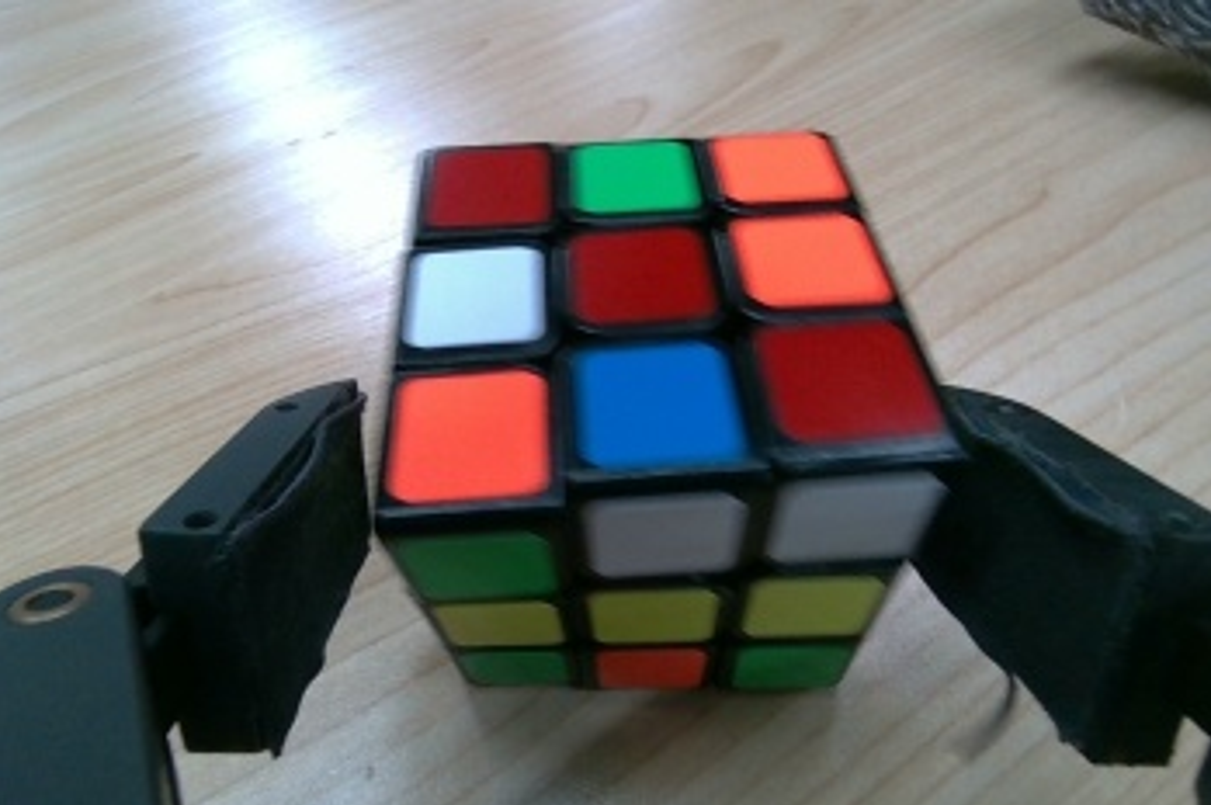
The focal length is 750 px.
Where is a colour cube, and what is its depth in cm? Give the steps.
Pixel: (667, 442)
Endpoints: (390, 411), (942, 411)
Apparent span = 942 − 390 = 552 px
Real span ≈ 5.0 cm
Depth = focal length × real span / apparent span = 750 × 5.0 / 552 = 6.8 cm
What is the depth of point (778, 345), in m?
0.071
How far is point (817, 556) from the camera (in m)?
0.072
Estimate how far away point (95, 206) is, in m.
0.206
